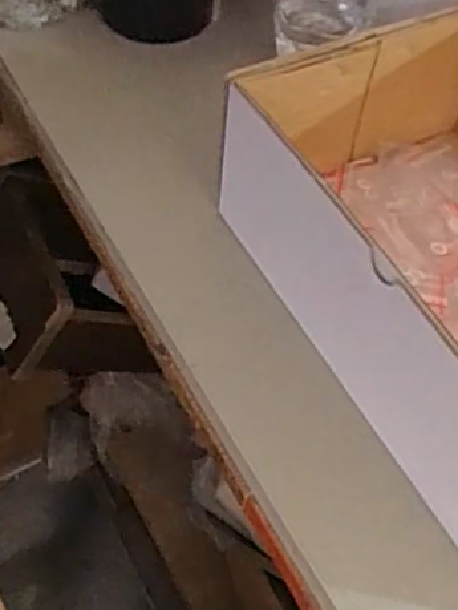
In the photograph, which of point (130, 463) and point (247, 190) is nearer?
point (247, 190)

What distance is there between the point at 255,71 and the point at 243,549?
0.617 meters

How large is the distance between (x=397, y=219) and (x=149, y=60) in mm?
237

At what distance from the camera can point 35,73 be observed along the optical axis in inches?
23.02

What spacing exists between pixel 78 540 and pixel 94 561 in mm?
39

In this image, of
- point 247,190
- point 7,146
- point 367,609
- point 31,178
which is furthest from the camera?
point 31,178

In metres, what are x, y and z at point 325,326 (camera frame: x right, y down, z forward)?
(0.056, 0.013, 0.441)

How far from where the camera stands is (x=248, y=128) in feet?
1.333

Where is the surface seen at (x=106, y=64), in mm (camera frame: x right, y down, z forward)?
(-94, -183, 572)

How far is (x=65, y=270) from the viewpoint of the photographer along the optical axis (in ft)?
2.873

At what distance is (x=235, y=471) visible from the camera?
0.401 meters

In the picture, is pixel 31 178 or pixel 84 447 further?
pixel 84 447

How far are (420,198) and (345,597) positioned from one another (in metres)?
0.248

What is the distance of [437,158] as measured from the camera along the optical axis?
1.678ft

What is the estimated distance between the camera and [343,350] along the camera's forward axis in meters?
0.435

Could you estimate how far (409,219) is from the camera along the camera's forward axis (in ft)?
1.520

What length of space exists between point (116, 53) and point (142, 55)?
0.81 inches

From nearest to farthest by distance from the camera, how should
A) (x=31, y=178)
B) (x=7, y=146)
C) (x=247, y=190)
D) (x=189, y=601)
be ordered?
(x=247, y=190)
(x=7, y=146)
(x=31, y=178)
(x=189, y=601)

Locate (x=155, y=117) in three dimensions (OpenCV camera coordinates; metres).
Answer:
(-0.055, -0.139, 0.559)

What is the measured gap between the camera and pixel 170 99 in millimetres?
551

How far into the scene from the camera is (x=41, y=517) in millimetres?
1114

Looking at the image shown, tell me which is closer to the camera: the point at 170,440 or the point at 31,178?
the point at 31,178

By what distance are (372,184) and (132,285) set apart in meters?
0.169
